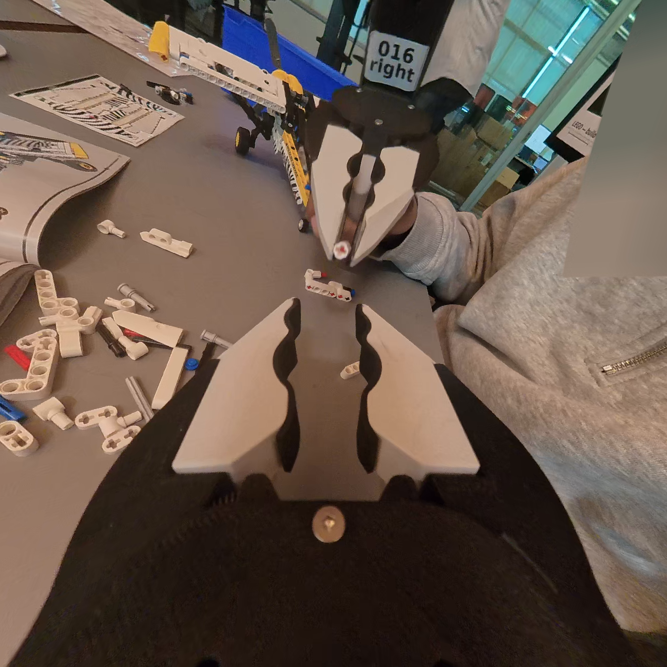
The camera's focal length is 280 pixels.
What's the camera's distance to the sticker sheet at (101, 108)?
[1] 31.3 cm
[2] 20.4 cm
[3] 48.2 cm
[1] 31.3 cm
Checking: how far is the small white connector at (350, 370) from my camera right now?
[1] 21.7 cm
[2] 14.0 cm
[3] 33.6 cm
[1] 21.7 cm
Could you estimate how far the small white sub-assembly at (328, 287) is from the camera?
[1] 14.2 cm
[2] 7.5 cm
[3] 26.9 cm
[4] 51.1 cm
[3] 26.9 cm
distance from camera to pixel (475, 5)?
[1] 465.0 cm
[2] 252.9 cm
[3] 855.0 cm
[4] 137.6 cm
[4] 137.6 cm
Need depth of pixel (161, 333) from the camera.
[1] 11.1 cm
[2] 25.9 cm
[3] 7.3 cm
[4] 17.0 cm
[4] 17.0 cm
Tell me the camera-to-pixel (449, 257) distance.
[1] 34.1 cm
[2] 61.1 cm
[1] 34.1 cm
